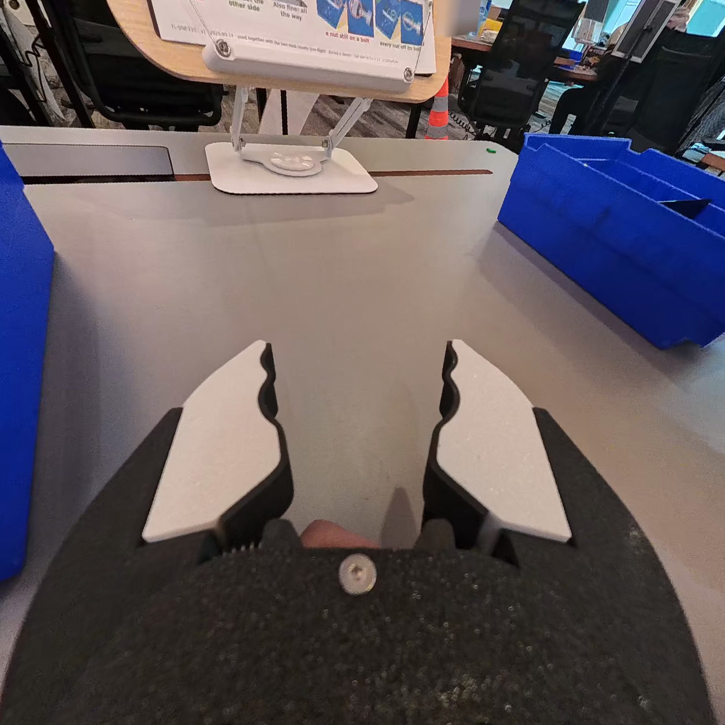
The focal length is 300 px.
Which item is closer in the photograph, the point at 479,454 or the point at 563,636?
the point at 563,636

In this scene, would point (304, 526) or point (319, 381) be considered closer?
point (304, 526)

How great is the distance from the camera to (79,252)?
270 mm

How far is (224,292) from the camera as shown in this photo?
26.7 cm

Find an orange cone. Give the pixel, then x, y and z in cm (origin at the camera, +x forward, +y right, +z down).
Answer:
[437, 113], at (162.1, 40.0, -132.5)

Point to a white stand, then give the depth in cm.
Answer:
(292,167), 42.4 cm

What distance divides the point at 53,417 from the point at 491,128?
13.380ft

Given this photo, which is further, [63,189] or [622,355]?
[63,189]

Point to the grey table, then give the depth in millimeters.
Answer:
[353,274], 310 millimeters

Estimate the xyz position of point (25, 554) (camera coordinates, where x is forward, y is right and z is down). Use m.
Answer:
(0.137, -0.152, 0.086)

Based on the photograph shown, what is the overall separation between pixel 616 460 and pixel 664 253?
0.666ft

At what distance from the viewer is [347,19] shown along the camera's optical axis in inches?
11.96

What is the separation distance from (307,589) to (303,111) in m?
2.582

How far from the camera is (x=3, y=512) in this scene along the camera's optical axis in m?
0.128

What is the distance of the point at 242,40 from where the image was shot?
0.274 meters

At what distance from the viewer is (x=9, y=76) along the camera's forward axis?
1.560 meters

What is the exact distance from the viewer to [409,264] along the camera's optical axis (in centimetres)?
33.8

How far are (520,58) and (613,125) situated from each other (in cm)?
135.9

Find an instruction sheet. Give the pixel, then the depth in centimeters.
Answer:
[298,39], 29.2 centimeters

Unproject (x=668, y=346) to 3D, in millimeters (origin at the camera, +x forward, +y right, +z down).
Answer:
(299, 301, -15)

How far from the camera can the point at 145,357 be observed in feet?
0.699
